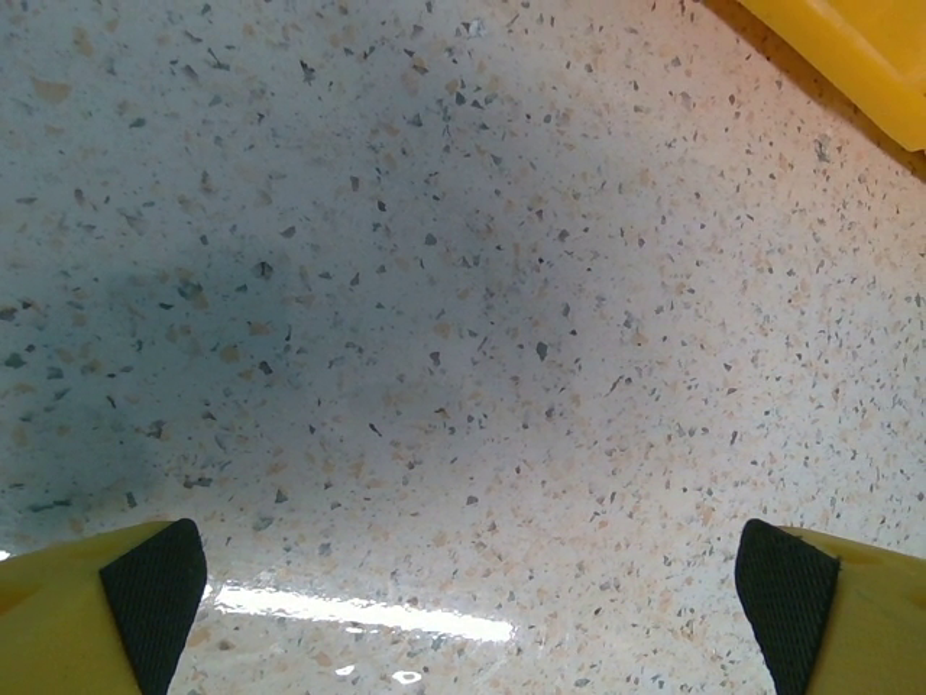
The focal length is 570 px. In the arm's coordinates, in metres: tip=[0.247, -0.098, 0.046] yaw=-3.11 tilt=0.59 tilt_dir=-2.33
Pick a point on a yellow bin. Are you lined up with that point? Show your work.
Yellow bin: at (865, 44)
Where the gripper would land: (400, 488)
Gap right in the picture: about 0.099 m
Gap up in the picture: about 0.101 m
Picture right, in the arm's axes = (cos(yaw), sin(yaw)) = (cos(-3.11), sin(-3.11)) = (-1.000, -0.032)
Picture up, in the arm's axes = (-sin(yaw), cos(yaw)) = (0.032, -1.000)
Move = gap right * picture right + gap up * picture up = 0.099 * (-1.000, -0.032) + 0.101 * (0.032, -1.000) = (-0.096, -0.104) m
New position = tip + move = (0.247, -0.098) + (-0.096, -0.104) = (0.151, -0.202) m
Length of the move = sqrt((-0.096)^2 + (-0.104)^2) = 0.142 m
Lined up (within 0.02 m)? 0.142 >= 0.02, so no
